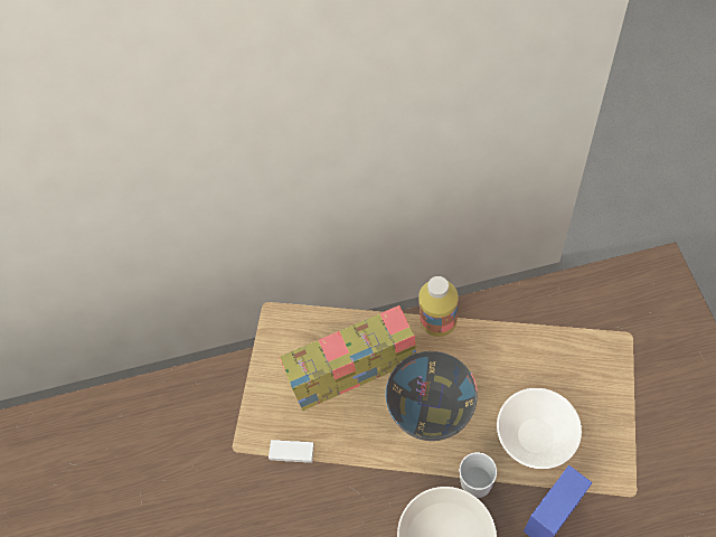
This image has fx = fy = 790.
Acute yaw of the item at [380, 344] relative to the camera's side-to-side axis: 23 deg
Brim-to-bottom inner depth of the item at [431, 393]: 6.9 centimetres
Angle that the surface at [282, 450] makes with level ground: 0 deg
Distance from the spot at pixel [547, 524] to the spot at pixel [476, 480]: 15.7 centimetres
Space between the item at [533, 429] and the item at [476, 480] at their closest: 2.9 centimetres
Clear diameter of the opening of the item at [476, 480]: 4.8 centimetres
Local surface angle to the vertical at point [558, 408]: 36 deg
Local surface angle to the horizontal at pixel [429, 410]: 0 deg
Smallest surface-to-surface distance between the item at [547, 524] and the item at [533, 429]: 1.6 centimetres
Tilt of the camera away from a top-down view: 29 deg
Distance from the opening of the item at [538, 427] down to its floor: 4.1 centimetres
